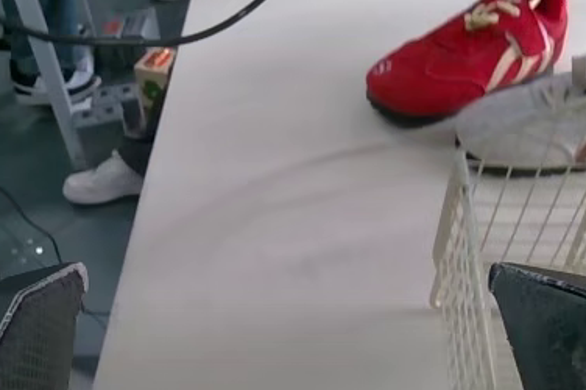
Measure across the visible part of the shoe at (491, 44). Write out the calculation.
Physical size ≈ 15.3 cm
Edge pixels: (369, 100), (566, 11)
Size in the image = √((566 - 369)² + (100 - 11)²) = 216 px
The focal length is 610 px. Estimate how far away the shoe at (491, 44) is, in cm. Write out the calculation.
Depth = focal length · physical size / size in the image = 610 · 15.3 / 216 = 43.2 cm
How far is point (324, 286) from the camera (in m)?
0.356
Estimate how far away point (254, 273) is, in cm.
36.6
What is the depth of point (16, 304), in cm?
7.6
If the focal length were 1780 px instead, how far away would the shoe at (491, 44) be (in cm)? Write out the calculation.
Depth = focal length · physical size / size in the image = 1780 · 15.3 / 216 = 126.1 cm
